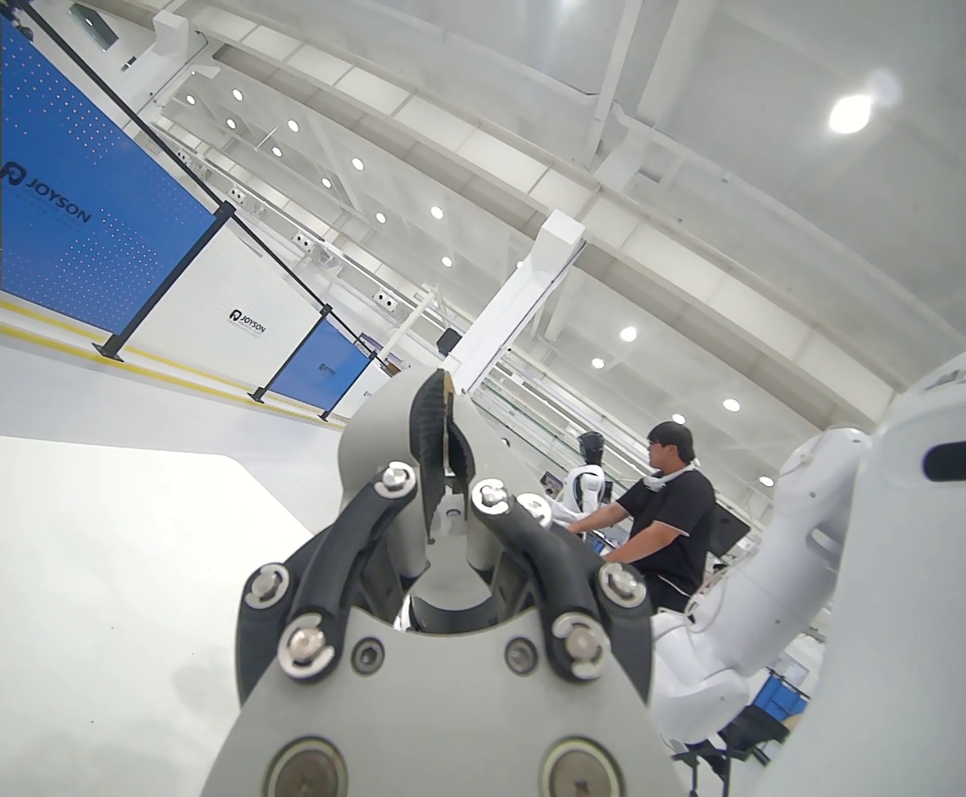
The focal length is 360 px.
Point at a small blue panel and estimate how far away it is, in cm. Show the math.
Pixel: (326, 371)
Opposite edges: (297, 401), (347, 338)
Size in the image = √((347 − 297)² + (401 − 338)²) = 80 px
Physical size ≈ 88.4 cm
Distance from the camera = focal length × physical size / size in the image = 360 × 88.4 / 80 = 397.8 cm
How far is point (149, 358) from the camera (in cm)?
229.3
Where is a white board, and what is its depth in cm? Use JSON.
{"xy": [248, 332], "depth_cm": 284.8}
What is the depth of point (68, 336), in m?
1.753
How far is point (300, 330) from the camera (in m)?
3.332
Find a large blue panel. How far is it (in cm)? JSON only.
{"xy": [76, 226], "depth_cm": 151.1}
